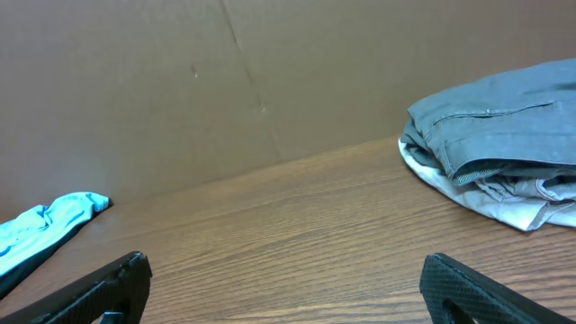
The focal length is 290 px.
**Question:** Next, the distance between point x=101, y=164 and point x=155, y=151.
A. 9.4 inches B. 15.6 inches C. 26.0 inches D. 5.7 inches
**Answer:** D.

**Question:** Please tell me the depth of point x=155, y=151 as seen from the camera.
A. 12.8 inches B. 18.2 inches C. 25.9 inches
**Answer:** C.

**Question:** Figure out whether point x=294, y=184 or point x=552, y=120 is nearer the camera.
A. point x=294, y=184 B. point x=552, y=120
**Answer:** B.

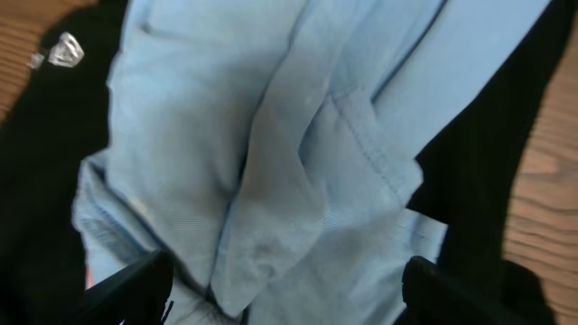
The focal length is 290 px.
**Question:** Next, the distance between point x=234, y=264 and point x=163, y=207.
A. 1.0 inches B. 1.6 inches
**Answer:** B.

**Question:** Please tell me the depth of point x=163, y=207 as seen from the camera.
A. 5.3 inches B. 7.7 inches
**Answer:** A.

**Question:** Figure out whether point x=39, y=79 or point x=276, y=113 is nearer the camera.
A. point x=39, y=79 B. point x=276, y=113
**Answer:** B.

